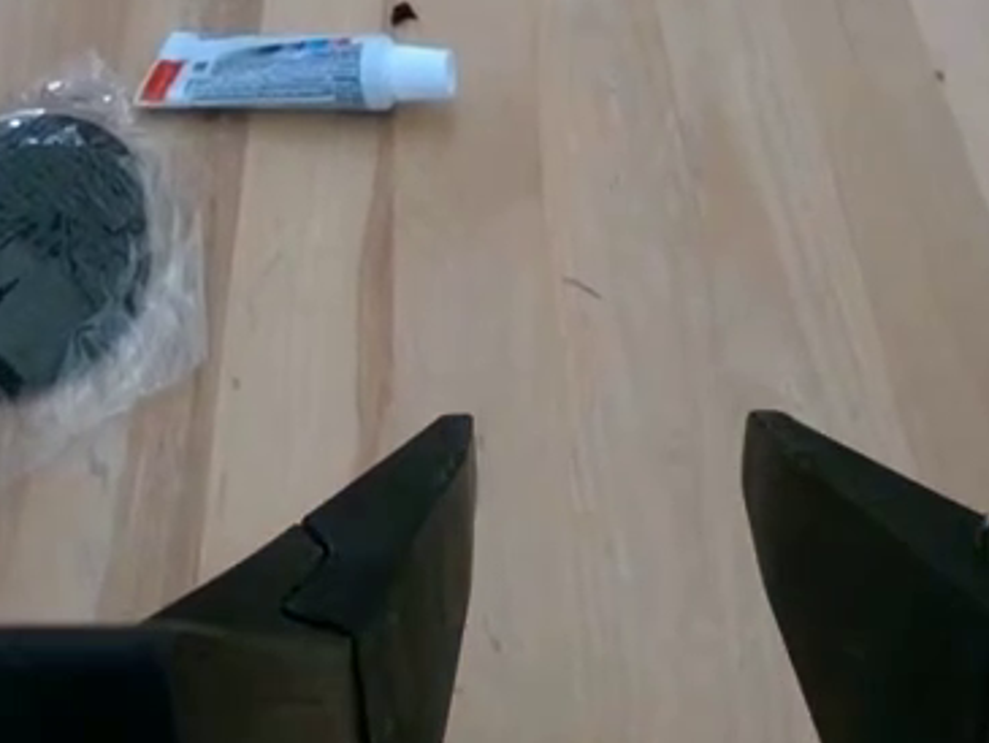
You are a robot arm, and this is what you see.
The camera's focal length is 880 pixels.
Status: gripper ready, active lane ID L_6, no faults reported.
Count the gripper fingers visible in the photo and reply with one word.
Two
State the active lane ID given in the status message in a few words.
Lane ID L_6
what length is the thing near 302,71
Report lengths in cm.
~10.4 cm
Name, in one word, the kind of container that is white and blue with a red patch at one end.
Tube
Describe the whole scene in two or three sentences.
A pale wooden surface with visible grain fills most of the view, with a few small dark specks on it. A small capped tube lies near the top left, and a round dark object in clear plastic wrapping sits at the left edge. The dark fingers of a gripper reach in from the bottom.
